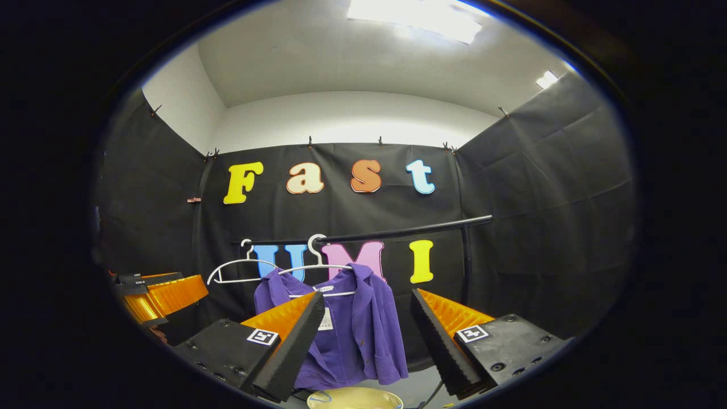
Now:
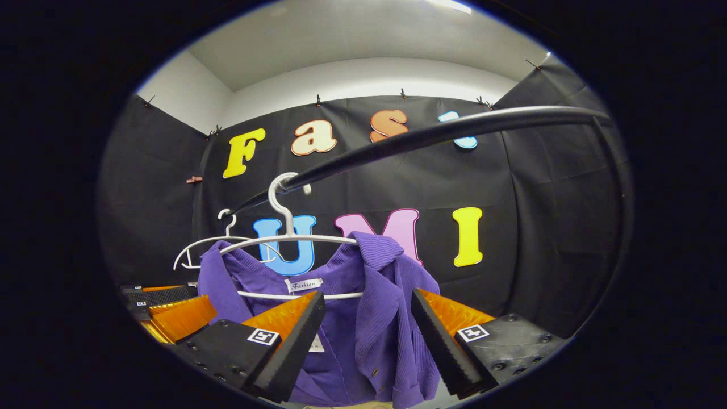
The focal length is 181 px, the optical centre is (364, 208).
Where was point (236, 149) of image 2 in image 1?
[236, 178]
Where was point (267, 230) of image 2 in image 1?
[266, 252]
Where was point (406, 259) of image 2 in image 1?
[376, 277]
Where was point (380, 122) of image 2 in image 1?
[359, 171]
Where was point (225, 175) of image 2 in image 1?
[225, 201]
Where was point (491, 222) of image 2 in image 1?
[441, 250]
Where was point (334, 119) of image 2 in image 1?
[322, 163]
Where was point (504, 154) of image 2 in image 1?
[457, 196]
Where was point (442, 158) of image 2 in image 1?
[405, 201]
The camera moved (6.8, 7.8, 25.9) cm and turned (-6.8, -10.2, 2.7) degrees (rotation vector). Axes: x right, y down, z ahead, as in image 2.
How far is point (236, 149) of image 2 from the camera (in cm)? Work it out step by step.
In image 1: (236, 178)
Lens distortion: too large to triangulate
Estimated depth ~ 81.8 cm
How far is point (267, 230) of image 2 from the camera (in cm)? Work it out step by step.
In image 1: (266, 252)
Lens distortion: too large to triangulate
Estimated depth ~ 72.4 cm
